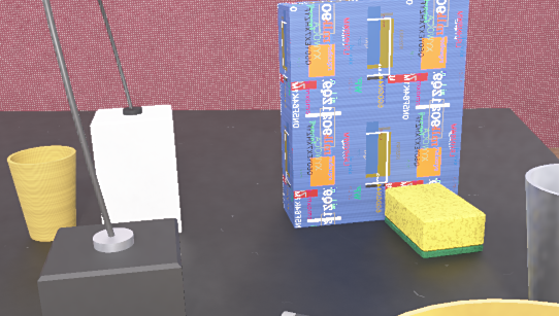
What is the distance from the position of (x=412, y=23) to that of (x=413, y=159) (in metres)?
0.132

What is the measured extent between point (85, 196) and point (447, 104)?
42.2 centimetres

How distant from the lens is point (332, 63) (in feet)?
1.935

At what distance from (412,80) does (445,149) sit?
80 mm

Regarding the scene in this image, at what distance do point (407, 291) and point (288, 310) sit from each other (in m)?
0.098

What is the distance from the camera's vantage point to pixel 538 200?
409mm

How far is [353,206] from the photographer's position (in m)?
0.635

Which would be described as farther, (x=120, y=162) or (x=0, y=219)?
(x=0, y=219)

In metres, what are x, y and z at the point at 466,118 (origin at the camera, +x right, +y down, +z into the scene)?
(0.302, -0.063, 1.044)

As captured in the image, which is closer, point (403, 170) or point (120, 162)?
point (120, 162)

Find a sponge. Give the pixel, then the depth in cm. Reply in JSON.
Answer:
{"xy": [434, 220], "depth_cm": 55.2}

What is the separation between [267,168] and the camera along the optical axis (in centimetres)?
82.3

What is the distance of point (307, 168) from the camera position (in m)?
0.615

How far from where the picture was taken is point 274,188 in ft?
2.446

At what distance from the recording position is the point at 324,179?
2.039 ft

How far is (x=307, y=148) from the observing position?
0.609m

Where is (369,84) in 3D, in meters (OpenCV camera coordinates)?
(0.085, -0.069, 0.602)
